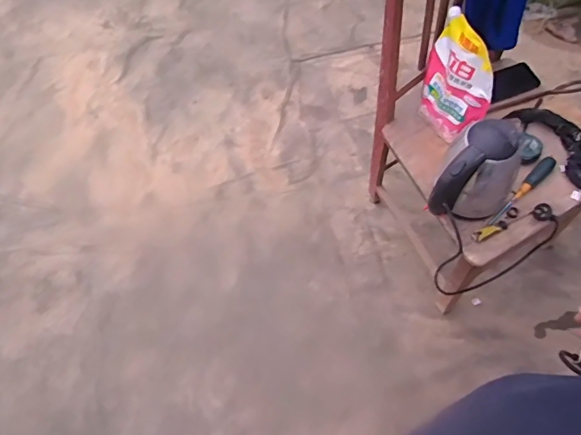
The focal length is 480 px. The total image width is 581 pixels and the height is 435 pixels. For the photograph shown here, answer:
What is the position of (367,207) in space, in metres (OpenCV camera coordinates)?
(0.251, -0.033, 1.537)

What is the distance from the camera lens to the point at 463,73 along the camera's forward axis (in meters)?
0.964

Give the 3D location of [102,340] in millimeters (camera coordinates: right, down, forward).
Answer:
(-554, 365, 1417)

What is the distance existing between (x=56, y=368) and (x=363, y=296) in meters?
0.934

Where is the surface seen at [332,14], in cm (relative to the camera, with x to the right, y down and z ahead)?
(16.6, -79.9, 188.1)

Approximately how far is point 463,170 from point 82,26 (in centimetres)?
176.8

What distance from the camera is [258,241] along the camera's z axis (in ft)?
4.992

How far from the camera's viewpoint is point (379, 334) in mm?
1330

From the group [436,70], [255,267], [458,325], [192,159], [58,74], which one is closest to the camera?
[436,70]

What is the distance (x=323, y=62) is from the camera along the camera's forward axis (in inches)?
70.29

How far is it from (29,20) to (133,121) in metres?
0.767

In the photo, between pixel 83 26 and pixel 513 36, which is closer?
pixel 513 36

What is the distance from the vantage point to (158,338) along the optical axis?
4.710ft

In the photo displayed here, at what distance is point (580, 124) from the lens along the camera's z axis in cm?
106.9

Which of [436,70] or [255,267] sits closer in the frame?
[436,70]

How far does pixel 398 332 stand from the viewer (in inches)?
52.83

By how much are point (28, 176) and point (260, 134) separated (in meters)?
0.823

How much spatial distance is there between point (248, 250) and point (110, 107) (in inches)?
30.95

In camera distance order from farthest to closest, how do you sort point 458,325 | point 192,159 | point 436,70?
point 192,159 > point 458,325 > point 436,70

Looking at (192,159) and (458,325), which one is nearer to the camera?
(458,325)

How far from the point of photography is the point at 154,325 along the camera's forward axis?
57.25 inches

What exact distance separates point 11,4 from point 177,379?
1771 millimetres

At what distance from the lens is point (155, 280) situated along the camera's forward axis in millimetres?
1507
